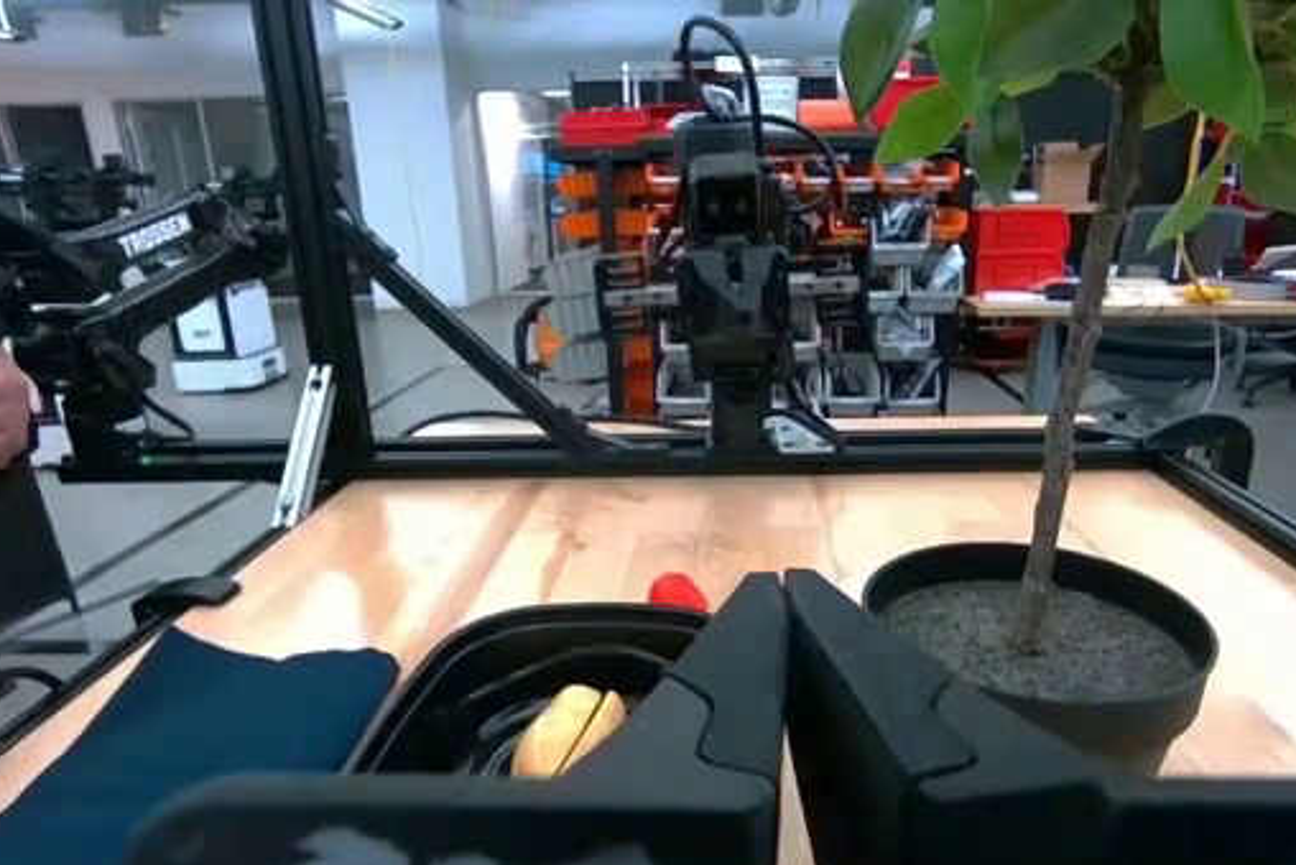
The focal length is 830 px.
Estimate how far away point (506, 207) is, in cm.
492.2
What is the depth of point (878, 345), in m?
2.235
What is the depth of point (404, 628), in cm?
49.0
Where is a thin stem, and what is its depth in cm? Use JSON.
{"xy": [1026, 634], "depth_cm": 30.5}
